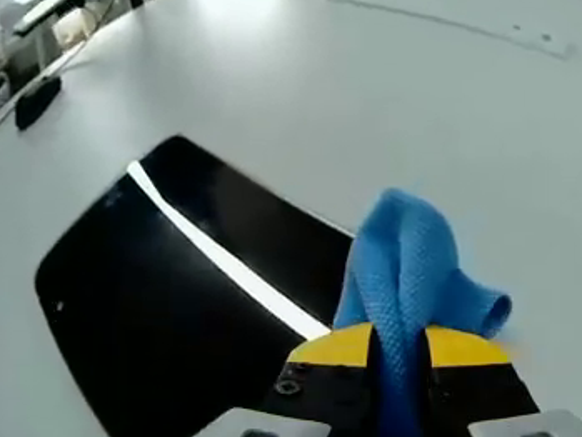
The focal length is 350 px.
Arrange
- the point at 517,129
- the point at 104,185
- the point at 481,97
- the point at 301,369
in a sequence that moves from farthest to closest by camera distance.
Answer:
the point at 104,185 → the point at 481,97 → the point at 517,129 → the point at 301,369

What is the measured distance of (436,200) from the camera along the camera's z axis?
17.2 centimetres

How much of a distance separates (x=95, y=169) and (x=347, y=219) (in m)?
0.22

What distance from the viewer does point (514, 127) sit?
0.19 meters

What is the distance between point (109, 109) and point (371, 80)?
0.871 feet

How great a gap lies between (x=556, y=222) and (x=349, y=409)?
0.15 metres

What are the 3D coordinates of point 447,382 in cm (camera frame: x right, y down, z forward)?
(3.6, 4.3, 7.5)

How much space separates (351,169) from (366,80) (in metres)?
0.09

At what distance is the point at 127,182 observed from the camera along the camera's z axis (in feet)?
0.77

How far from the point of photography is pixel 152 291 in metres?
0.18

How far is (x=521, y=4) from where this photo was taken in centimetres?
30.1

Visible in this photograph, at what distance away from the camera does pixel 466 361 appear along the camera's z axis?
0.08m

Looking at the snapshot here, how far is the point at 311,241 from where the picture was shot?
0.17 meters

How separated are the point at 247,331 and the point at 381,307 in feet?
0.22

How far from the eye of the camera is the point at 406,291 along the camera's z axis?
0.11 m

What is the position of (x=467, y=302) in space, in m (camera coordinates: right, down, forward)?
(0.059, 0.031, 0.110)

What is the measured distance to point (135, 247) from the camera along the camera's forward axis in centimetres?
19.7

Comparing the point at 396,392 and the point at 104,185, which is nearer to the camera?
the point at 396,392

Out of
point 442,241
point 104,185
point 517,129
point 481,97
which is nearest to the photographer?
point 442,241

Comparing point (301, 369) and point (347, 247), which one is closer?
point (301, 369)

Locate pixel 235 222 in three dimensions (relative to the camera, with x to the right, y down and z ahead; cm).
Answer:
(-3.0, 0.3, 18.9)

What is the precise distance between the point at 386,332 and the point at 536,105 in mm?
204
